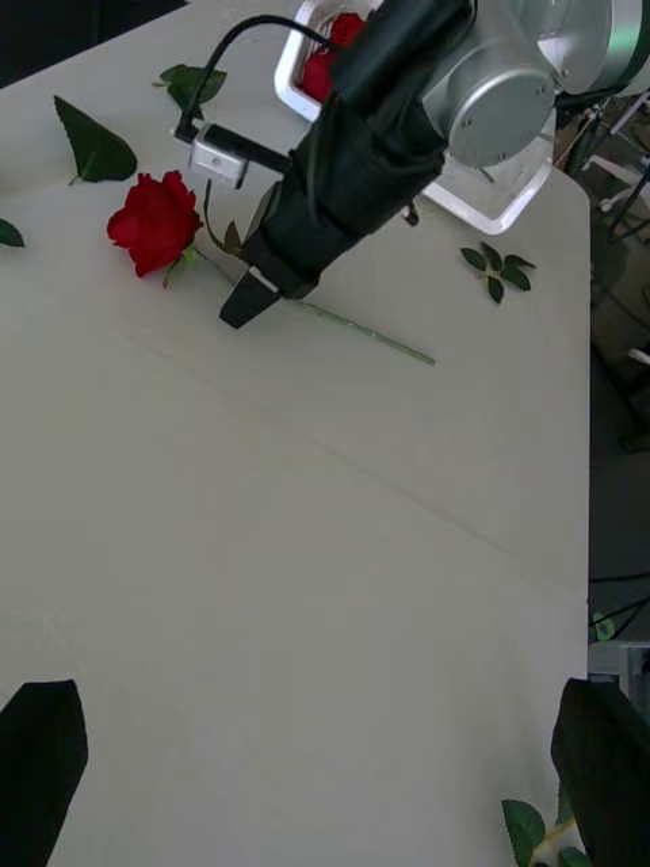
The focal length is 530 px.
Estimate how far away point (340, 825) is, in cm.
31.7
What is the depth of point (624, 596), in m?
1.59
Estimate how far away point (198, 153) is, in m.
0.39
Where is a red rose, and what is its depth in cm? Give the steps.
Location: (155, 224)
Edge pixels: (119, 245), (192, 192)
Size in the image = sqrt((192 - 119)^2 + (245 - 192)^2) = 90 px
Physical size ≈ 7.6 cm
Depth = focal length * physical size / size in the image = 530 * 7.6 / 90 = 44.8 cm
